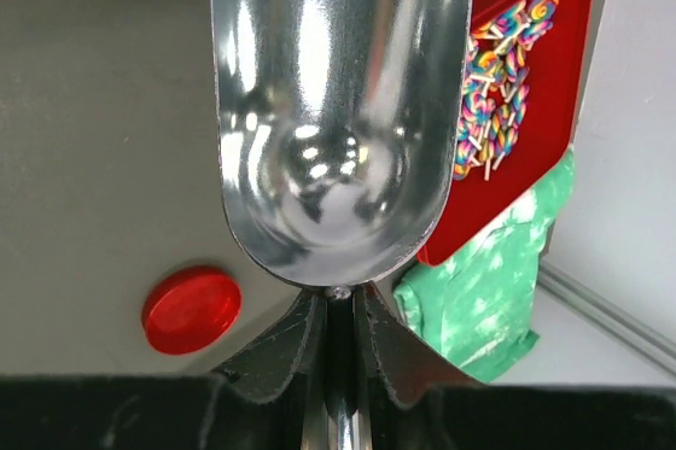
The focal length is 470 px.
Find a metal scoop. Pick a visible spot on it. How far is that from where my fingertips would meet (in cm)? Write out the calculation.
Where the fingertips would meet: at (342, 285), depth ≈ 14.9 cm
Metal scoop: at (339, 23), depth ≈ 10.9 cm
Ahead = object depth − fingertip depth = 10.9 − 14.9 = -4.0 cm
Right of the fingertips ≈ 0.0 cm
Down from the fingertips ≈ -6.6 cm
Total distance = √(ahead² + right² + down²) = √((-4.0)² + 0.0² + (-6.6)²) = 7.7 cm
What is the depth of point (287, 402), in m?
0.06
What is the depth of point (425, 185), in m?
0.12
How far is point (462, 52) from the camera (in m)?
0.12
